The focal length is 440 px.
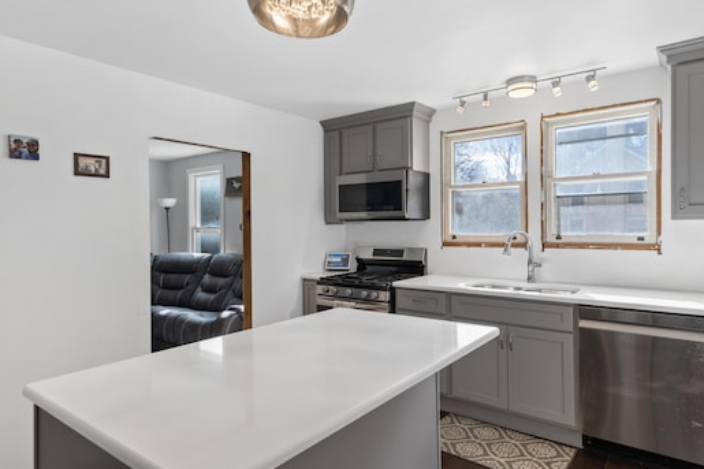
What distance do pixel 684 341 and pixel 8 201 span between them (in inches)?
141

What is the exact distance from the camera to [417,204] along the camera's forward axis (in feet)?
12.1

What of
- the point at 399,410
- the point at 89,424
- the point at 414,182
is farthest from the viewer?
the point at 414,182

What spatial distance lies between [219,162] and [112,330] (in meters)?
3.39

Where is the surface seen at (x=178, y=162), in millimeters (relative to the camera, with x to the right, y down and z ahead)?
(-2428, -1022, 6230)

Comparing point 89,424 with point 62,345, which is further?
point 62,345

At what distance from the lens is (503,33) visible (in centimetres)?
225

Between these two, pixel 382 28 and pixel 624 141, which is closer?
pixel 382 28

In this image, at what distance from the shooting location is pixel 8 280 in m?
2.31

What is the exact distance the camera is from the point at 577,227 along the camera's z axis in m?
3.17

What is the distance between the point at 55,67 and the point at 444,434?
10.5ft

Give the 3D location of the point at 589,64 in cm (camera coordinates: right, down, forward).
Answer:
(151, -107, 270)

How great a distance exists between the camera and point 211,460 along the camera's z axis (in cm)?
80

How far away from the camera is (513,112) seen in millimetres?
3384

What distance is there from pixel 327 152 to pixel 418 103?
1.05 m

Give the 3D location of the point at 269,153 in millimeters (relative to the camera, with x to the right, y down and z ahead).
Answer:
(-686, -683, 3710)

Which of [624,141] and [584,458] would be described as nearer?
[584,458]

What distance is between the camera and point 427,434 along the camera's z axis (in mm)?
1910

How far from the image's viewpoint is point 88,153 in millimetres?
2604

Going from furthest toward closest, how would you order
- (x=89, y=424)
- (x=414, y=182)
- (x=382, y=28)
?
(x=414, y=182)
(x=382, y=28)
(x=89, y=424)

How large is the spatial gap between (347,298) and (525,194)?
5.33ft

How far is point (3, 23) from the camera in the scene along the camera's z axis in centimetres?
217

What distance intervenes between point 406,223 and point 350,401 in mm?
3030
